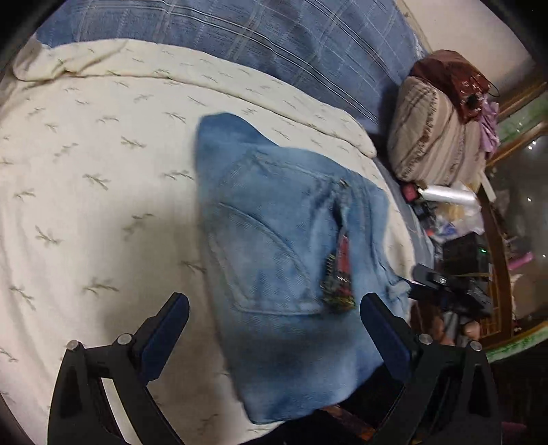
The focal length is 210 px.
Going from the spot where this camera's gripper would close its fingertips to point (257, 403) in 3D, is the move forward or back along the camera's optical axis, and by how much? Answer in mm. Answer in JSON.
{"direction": "back", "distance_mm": 27}

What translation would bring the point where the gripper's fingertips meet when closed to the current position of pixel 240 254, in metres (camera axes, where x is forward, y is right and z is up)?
(0.000, -0.020, 0.022)

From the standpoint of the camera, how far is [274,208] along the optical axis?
0.142 m

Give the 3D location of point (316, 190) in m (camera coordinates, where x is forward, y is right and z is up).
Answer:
(0.160, 0.035, 0.034)

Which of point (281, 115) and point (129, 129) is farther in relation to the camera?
point (281, 115)

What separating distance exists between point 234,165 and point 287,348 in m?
0.132

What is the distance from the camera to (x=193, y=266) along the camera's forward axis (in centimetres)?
13.9

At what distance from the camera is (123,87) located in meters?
0.142

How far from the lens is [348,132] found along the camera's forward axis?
37.0 centimetres

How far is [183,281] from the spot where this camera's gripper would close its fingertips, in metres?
0.060

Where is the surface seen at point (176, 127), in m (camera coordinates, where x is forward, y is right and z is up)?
(0.168, -0.091, 0.102)

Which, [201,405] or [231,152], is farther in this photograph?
[231,152]

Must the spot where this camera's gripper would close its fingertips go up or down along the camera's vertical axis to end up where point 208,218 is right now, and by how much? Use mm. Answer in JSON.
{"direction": "up", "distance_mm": 47}

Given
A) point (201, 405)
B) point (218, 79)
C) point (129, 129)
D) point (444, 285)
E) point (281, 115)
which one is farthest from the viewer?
point (281, 115)

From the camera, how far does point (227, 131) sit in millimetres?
174

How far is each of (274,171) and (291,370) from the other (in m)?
0.136

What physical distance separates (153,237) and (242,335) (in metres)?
0.089

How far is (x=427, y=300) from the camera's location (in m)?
0.179

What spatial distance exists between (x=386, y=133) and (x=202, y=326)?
2.375ft

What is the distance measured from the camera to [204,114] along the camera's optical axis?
0.191 metres

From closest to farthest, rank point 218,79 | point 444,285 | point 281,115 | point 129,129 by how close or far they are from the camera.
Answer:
point 129,129 < point 444,285 < point 218,79 < point 281,115

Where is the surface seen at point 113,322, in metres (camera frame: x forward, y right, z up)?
(0.095, -0.099, -0.055)

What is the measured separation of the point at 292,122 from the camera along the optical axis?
0.880 ft

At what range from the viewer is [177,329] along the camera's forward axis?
0.087 metres

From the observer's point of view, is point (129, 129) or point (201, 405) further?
point (129, 129)

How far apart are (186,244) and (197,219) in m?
0.022

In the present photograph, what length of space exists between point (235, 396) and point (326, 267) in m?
0.117
